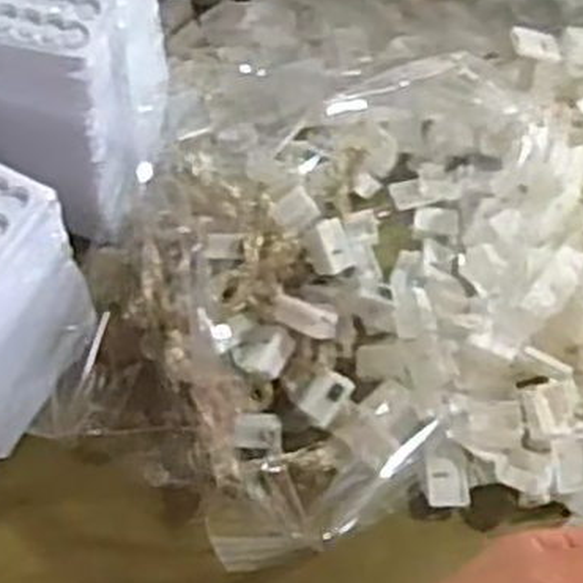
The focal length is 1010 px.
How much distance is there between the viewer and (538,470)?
50.2 centimetres

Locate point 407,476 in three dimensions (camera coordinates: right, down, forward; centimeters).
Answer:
(5.9, 9.4, 51.5)

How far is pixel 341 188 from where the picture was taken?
56.9cm

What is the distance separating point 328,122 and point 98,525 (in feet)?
0.881

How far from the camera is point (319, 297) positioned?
53.8cm

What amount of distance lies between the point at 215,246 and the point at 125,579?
6.87 inches

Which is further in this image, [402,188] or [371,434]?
[402,188]

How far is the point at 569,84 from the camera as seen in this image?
0.575m

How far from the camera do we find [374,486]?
510mm

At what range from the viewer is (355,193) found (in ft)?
1.945

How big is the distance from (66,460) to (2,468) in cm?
3.5

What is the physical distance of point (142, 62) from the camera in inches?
20.89

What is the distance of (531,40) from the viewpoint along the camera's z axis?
1.835ft

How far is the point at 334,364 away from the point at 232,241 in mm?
84

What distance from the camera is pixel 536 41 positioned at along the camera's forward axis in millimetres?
560

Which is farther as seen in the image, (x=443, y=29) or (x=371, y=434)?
(x=443, y=29)

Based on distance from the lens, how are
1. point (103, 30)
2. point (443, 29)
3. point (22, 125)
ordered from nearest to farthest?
point (103, 30), point (22, 125), point (443, 29)

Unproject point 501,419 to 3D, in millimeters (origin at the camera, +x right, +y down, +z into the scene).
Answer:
(106, 65, 517)

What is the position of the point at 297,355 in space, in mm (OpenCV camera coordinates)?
(3, 33, 517)

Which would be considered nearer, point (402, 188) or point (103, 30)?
point (103, 30)

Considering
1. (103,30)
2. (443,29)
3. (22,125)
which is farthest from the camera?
(443,29)

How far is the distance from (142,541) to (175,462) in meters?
0.049

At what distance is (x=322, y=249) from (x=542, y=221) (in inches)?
4.60
